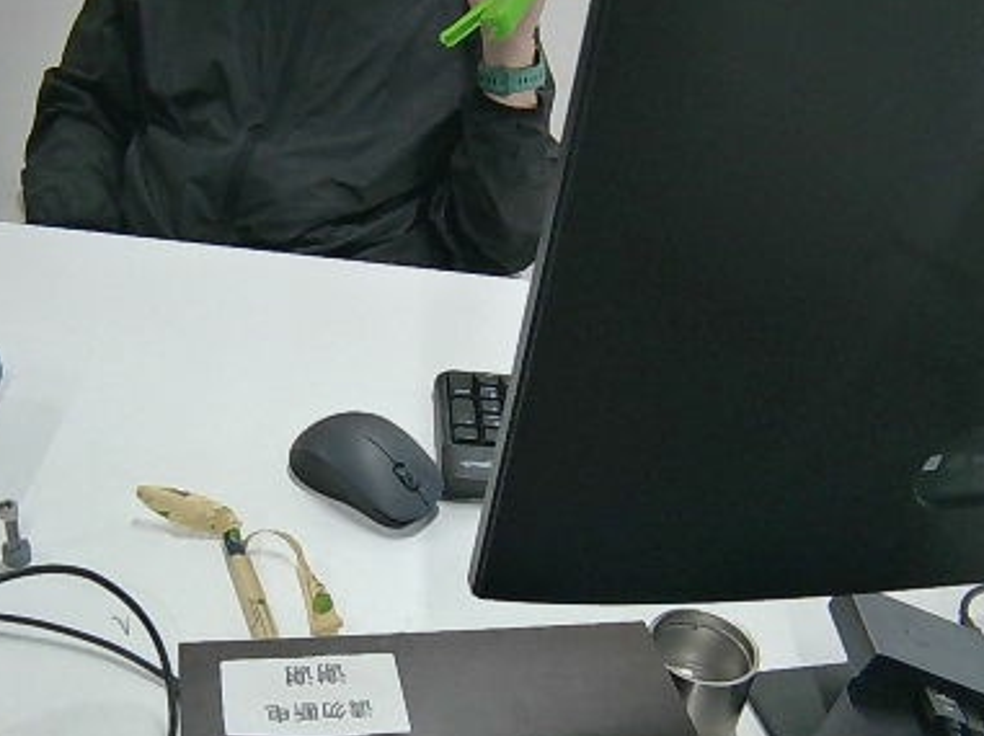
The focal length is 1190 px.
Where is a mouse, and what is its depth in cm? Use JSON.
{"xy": [357, 460], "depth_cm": 74.6}
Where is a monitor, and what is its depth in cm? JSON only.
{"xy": [892, 233], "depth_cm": 39.6}
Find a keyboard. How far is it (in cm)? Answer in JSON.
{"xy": [468, 396], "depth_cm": 83.5}
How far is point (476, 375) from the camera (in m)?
0.861
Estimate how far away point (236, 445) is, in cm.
79.5
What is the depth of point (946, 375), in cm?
44.1
